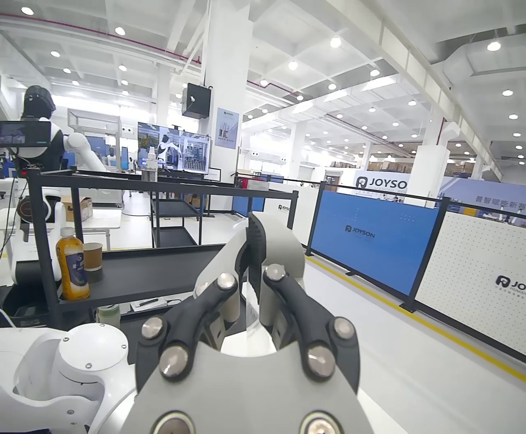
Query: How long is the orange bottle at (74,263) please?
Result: Approximately 7.9 inches.
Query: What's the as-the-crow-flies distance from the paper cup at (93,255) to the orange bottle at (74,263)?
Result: Approximately 6.6 inches.
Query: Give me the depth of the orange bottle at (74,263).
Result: Approximately 20.3 inches.
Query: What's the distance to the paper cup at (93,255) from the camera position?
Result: Approximately 26.3 inches.
